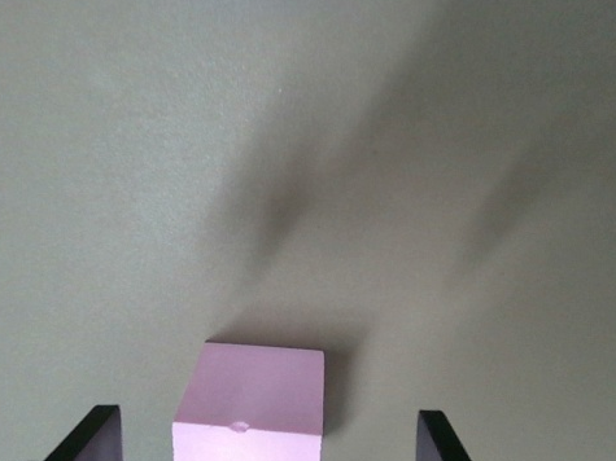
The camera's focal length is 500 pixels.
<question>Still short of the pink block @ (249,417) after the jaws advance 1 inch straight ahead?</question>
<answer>Yes</answer>
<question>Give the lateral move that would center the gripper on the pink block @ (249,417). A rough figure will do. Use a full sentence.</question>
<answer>Relative to the jaws, the side-to-side position of the pink block @ (249,417) is 1 centimetre left.</answer>
